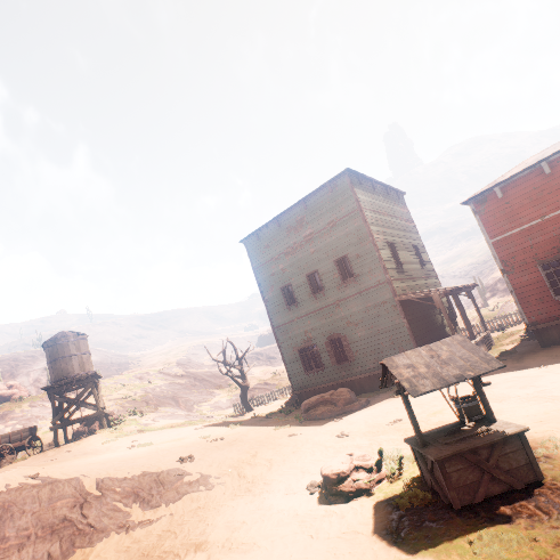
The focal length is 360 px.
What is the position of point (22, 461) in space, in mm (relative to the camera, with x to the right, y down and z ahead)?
(-13173, 9279, 17759)

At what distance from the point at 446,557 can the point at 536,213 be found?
49.3 ft

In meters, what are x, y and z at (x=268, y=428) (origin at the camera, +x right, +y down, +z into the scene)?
(-0.53, 6.52, 15.73)

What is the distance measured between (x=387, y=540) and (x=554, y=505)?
89.1 inches

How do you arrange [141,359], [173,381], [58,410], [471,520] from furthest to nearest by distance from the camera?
[141,359]
[173,381]
[58,410]
[471,520]

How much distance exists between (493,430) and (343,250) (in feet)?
46.6

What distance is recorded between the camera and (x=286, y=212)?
71.3 ft

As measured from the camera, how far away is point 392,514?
5.93m

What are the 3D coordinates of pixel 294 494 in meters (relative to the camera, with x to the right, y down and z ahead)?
(0.33, 4.91, 8.17)

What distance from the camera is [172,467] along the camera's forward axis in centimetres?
1093

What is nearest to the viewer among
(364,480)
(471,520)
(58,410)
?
(471,520)

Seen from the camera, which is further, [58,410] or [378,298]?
[58,410]

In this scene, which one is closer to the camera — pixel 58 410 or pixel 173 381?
pixel 58 410

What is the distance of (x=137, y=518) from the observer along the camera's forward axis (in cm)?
905

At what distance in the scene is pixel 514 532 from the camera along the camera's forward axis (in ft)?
15.0

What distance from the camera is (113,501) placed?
951 cm

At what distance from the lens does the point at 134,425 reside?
21.9 m

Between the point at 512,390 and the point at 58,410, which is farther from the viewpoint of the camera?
the point at 58,410

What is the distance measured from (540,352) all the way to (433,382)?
12.1 metres

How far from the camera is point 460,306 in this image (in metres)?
18.9

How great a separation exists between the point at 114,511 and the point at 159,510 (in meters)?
1.14

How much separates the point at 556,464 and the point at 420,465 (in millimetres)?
2041

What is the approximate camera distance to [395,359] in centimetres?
643
